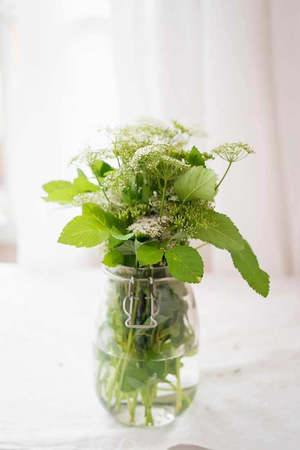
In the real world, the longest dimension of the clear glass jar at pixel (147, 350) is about 0.186m.
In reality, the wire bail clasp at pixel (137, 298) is 0.042m wide.
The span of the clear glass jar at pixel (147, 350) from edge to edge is 0.123m.
